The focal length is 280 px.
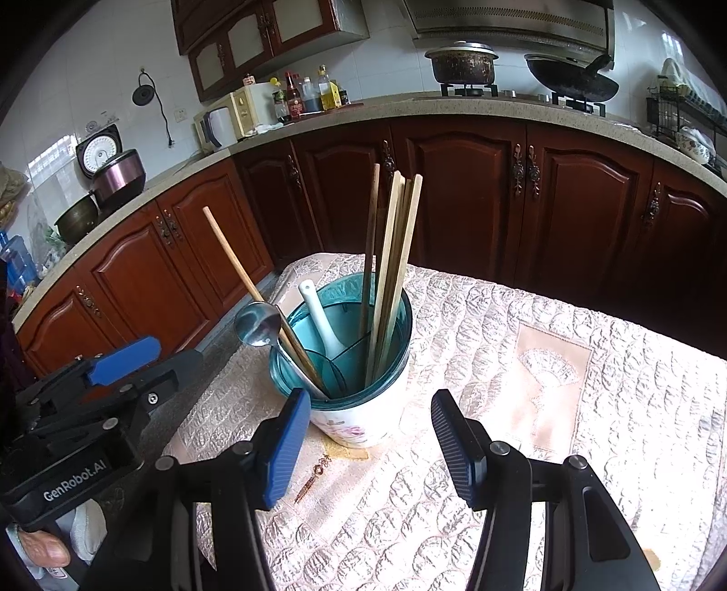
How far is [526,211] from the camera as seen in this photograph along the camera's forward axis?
691 mm

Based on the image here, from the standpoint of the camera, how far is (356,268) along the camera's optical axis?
0.420 m

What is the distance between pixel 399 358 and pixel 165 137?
186.1 centimetres

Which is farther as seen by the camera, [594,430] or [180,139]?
[180,139]

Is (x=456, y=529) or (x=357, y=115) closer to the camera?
(x=456, y=529)

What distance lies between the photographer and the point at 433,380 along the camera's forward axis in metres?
0.316

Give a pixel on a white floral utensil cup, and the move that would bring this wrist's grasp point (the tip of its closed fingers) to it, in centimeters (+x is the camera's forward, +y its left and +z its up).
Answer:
[364,421], offset (8.5, 0.4, -4.4)

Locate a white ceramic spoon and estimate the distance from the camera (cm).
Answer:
[323, 318], 26.5 cm

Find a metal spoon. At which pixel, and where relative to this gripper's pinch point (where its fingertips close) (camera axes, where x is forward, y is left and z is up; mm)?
(257, 324), offset (79, 89, 34)

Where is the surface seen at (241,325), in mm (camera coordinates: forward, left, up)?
(208, 101, -4)

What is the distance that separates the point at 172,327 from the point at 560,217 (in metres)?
1.526

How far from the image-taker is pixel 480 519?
0.194 meters

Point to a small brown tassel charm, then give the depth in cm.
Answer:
(314, 478), 25.4 cm

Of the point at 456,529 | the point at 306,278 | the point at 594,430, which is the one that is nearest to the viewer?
the point at 456,529

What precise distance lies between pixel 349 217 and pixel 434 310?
2.619 feet

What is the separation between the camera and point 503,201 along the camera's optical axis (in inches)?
28.04

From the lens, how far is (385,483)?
241 millimetres

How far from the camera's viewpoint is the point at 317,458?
271 millimetres

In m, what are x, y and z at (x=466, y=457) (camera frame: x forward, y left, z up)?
(0.076, -0.031, -0.043)

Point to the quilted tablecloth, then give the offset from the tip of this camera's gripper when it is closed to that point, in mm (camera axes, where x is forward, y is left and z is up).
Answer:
(523, 409), offset (133, -169, -61)

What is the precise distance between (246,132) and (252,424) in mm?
1450

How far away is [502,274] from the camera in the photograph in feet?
2.908
